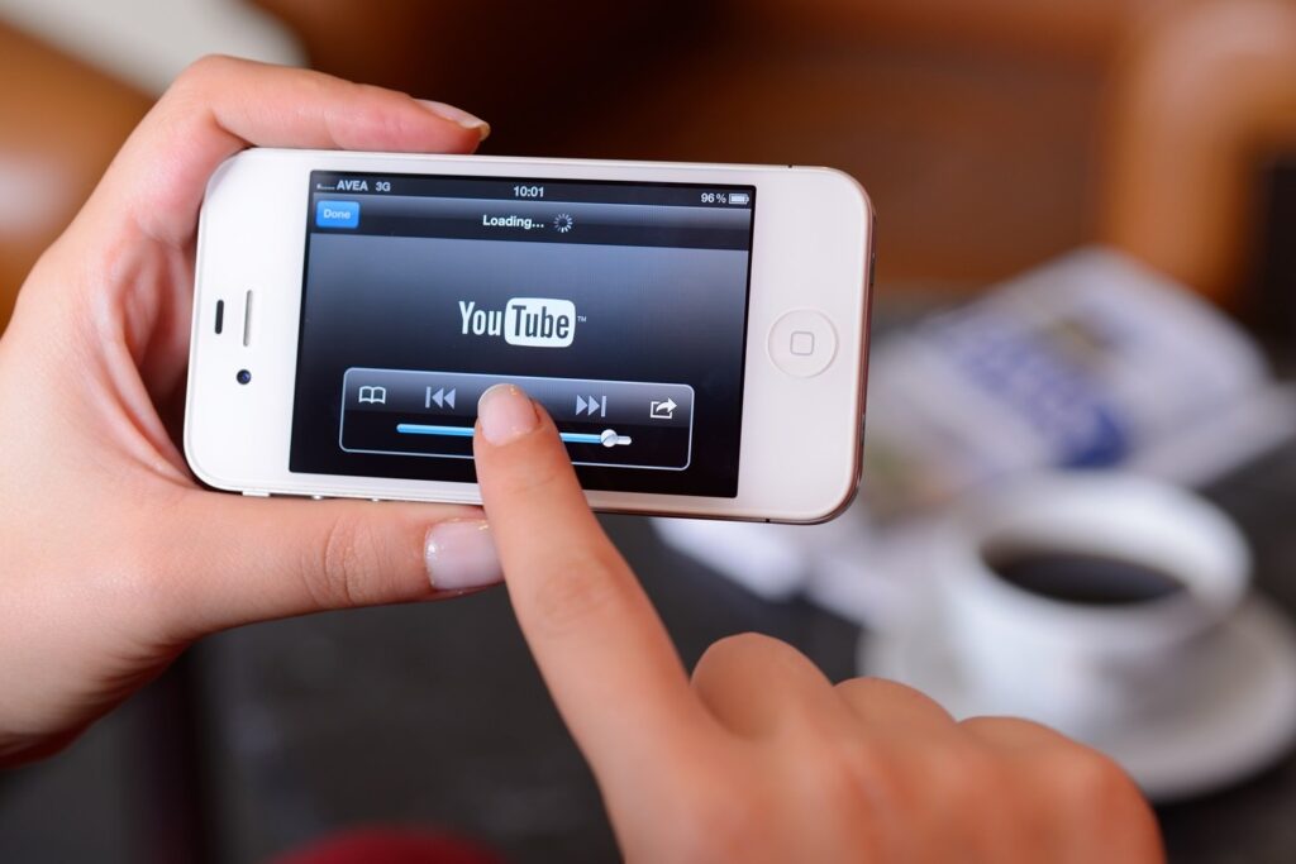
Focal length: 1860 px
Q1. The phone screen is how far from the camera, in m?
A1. 0.338 m

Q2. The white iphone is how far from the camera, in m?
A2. 0.338 m

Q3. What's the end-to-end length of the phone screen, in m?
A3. 0.081 m

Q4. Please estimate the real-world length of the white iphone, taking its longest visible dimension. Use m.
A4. 0.122 m

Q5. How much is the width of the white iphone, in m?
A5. 0.064 m

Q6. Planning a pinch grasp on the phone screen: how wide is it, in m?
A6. 0.056 m

